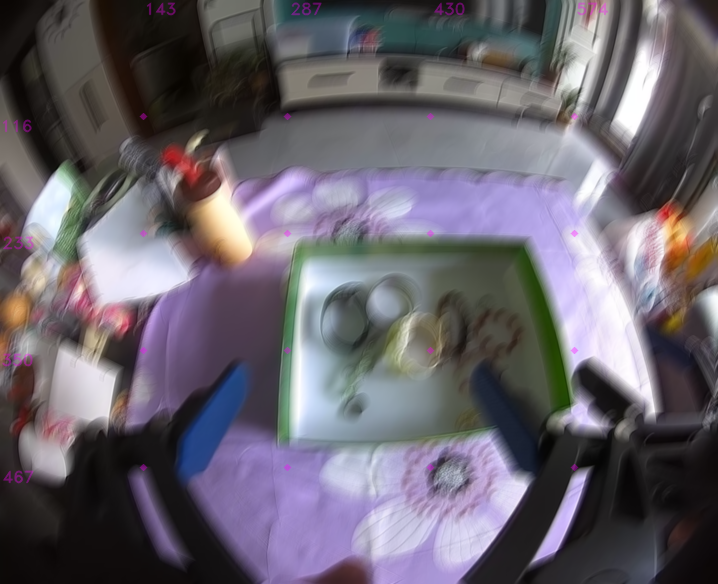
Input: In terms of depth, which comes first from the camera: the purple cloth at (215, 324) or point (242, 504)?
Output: Point (242, 504) is nearer.
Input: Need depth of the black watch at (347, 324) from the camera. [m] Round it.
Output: It's roughly 0.32 m from the lens.
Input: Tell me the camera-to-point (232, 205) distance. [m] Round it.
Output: Approximately 0.32 m.
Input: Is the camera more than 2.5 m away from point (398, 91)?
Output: Nope.
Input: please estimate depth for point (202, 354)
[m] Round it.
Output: I'd estimate 0.30 m.
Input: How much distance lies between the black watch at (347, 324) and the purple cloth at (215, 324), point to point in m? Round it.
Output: Estimated: 0.17 m.
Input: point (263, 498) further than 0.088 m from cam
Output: Yep.
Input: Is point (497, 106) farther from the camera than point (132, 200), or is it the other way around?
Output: Point (497, 106) is further.
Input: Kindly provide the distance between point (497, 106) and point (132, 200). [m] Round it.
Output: About 2.08 m apart.
